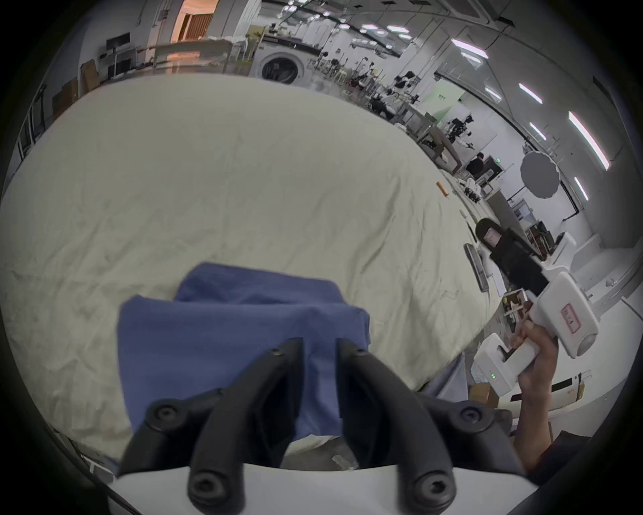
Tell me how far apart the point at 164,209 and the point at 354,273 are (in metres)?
0.266

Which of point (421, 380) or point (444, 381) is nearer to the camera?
point (421, 380)

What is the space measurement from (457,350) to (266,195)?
1.429 feet

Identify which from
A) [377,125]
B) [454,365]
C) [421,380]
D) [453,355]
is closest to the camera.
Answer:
[421,380]

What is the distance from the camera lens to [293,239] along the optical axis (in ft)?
0.789

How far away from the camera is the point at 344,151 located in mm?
428

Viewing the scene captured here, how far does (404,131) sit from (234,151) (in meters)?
4.799

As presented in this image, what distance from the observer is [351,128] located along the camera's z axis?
0.557 m

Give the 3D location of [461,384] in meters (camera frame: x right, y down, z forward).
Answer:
(0.314, 0.284, 0.286)

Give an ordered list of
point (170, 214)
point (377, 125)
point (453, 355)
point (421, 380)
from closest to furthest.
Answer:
1. point (170, 214)
2. point (421, 380)
3. point (453, 355)
4. point (377, 125)

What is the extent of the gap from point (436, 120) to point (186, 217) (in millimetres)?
5810

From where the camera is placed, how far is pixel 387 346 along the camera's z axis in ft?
0.736

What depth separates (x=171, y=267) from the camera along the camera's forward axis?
15.8cm

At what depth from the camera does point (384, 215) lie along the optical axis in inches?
14.14

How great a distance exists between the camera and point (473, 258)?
48.5cm

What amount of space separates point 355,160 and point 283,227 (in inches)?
11.96

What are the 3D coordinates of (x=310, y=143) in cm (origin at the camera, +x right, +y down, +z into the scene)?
(-2.7, -25.9, 38.0)

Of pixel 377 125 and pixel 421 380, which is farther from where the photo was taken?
pixel 377 125

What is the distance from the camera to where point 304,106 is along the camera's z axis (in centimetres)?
51.4

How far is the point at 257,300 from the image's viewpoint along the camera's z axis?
0.581ft

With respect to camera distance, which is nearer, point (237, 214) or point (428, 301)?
point (237, 214)

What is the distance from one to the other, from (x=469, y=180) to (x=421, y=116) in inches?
141.28

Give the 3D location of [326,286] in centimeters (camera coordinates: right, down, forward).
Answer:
(0.5, 3.3, 22.0)
